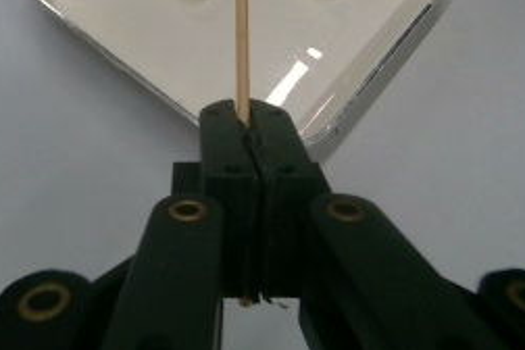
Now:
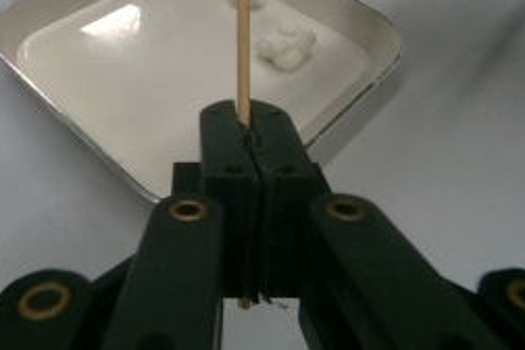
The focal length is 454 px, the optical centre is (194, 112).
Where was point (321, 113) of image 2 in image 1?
[373, 39]
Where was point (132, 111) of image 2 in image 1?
[181, 48]
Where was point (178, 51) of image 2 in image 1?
out of view
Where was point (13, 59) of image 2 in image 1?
[51, 0]
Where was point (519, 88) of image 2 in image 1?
out of view
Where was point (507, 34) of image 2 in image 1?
out of view
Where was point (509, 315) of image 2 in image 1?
on the gripper
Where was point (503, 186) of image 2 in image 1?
out of view
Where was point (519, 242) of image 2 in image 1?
out of view
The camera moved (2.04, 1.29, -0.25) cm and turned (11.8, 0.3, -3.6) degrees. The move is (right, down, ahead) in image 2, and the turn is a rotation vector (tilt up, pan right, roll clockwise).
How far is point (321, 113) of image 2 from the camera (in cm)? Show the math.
In image 1: (373, 39)
Lens distortion: small
With the camera's turn undone = (373, 39) rotated by (-11.8, -0.3, 3.6) degrees = (370, 144)
Disparity in x = 370 − 321 = 49 px
Pixels from centre = 370 − 194 = 176 px
Depth = (focal length × move right − pixels from centre × move ahead) ÷ disparity = (454 × 2.04 − 176 × (-0.25)) ÷ 49 = (926.16 − (-44)) ÷ 49 = 970.16 ÷ 49 = 19.8 cm
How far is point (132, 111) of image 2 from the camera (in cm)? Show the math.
In image 1: (181, 48)
Lens distortion: small
With the camera's turn undone = (181, 48) rotated by (-11.8, -0.3, 3.6) degrees = (180, 141)
Disparity in x = 180 − 132 = 48 px
Pixels from centre = 180 − 194 = -14 px
Depth = (focal length × move right − pixels from centre × move ahead) ÷ disparity = (454 × 2.04 − (-14) × (-0.25)) ÷ 48 = (926.16 − 3.5) ÷ 48 = 922.66 ÷ 48 = 19.2 cm
